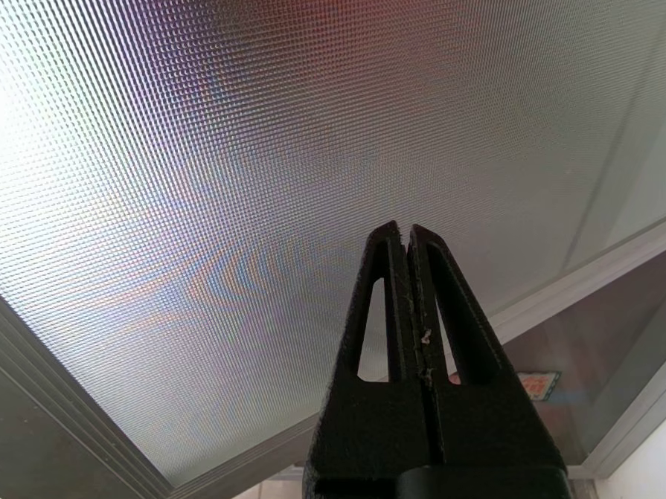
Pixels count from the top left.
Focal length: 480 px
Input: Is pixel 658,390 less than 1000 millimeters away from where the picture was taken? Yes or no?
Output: Yes.
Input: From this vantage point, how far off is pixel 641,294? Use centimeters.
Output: The camera is 52 centimeters from pixel 641,294.
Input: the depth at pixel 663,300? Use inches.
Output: The depth is 20 inches.
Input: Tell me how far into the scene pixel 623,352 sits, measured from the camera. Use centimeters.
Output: Looks like 60 centimeters.
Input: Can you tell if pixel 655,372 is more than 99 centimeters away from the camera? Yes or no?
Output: No.
